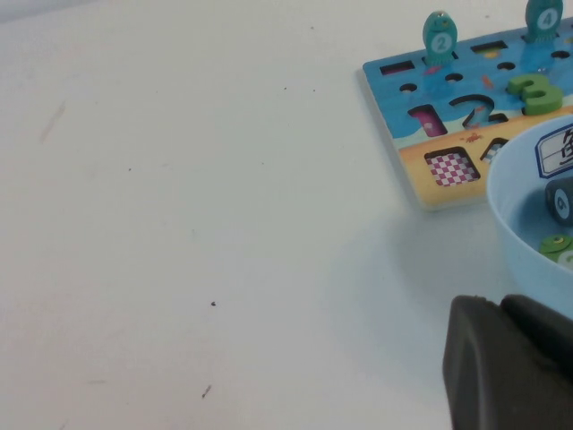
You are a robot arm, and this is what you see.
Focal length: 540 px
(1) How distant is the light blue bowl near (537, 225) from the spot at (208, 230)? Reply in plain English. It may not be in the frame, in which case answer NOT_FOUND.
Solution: The distance of the spot at (208, 230) from the light blue bowl near (537, 225) is about 0.193 metres.
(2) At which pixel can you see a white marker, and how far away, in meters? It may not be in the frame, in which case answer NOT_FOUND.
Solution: NOT_FOUND
